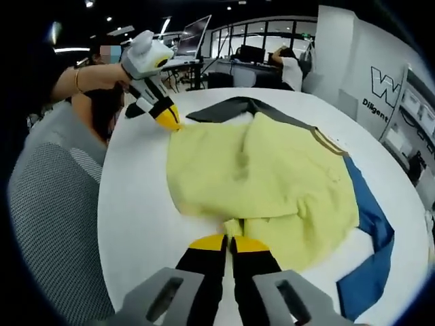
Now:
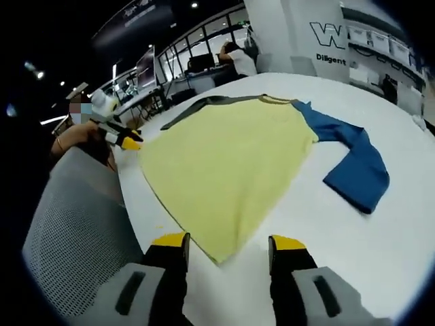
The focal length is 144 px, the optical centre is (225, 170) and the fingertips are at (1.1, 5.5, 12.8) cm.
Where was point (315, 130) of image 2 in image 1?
[359, 212]
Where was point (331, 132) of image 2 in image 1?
[370, 224]
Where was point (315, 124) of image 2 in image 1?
[362, 205]
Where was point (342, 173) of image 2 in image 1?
[354, 280]
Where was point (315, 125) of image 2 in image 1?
[361, 207]
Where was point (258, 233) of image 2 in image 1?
out of view
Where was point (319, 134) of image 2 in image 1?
[361, 219]
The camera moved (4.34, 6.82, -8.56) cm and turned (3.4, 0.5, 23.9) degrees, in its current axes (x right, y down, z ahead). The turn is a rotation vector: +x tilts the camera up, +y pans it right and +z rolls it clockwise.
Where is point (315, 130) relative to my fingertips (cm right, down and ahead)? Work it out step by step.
Same point in image 1: (359, 212)
Lens distortion: too large to triangulate
Depth by eye ≈ 23.3 cm
Right of the camera ≈ 17.4 cm
Down from the camera ≈ -7.7 cm
Offset = (right, down, depth) − fingertips = (17.4, -7.7, 23.3) − (1.1, 5.5, 12.8) = (16.3, -13.2, 10.5) cm
Between the fingers? no
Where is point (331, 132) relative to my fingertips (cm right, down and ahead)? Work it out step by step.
Same point in image 1: (370, 224)
Lens distortion: too large to triangulate
Depth by eye ≈ 21.7 cm
Right of the camera ≈ 20.5 cm
Down from the camera ≈ -7.3 cm
Offset = (right, down, depth) − fingertips = (20.5, -7.3, 21.7) − (1.1, 5.5, 12.8) = (19.4, -12.8, 8.9) cm
Between the fingers? no
